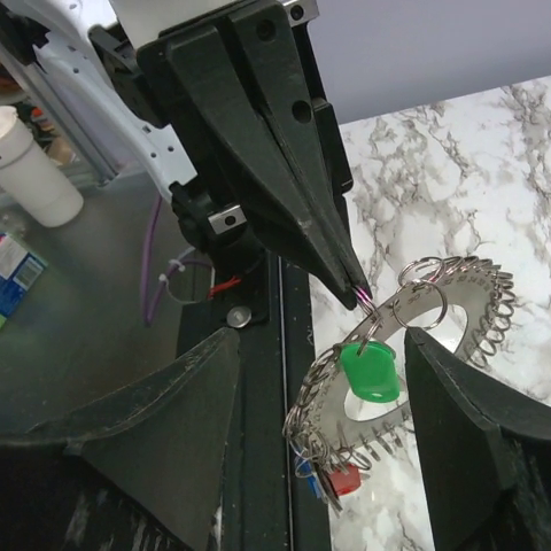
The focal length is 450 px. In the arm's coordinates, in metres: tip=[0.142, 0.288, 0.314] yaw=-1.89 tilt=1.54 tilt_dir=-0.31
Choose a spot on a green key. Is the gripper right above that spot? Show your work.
Green key: pixel (372, 370)
Going straight down, the gripper lands at: (393, 515)
Offset right in the picture: about 0.013 m, ignoring height (the point only appears left of the landing spot because of the viewpoint)
Offset up in the picture: about 0.005 m
Picture right, in the arm's axes = (cos(yaw), sin(yaw)) = (cos(-1.89), sin(-1.89)) = (-0.314, -0.949)
Picture up, in the arm's axes = (-sin(yaw), cos(yaw)) = (0.949, -0.314)
Move = offset right * picture right + offset up * picture up = 0.013 * (-0.314, -0.949) + 0.005 * (0.949, -0.314) = (0.001, -0.014) m
Target = tip + move = (0.142, 0.288) + (0.001, -0.014) = (0.143, 0.274) m
Length of the move = sqrt(0.001^2 + (-0.014)^2) = 0.014 m
Lined up (within 0.02 m)? 0.014 < 0.02, so yes
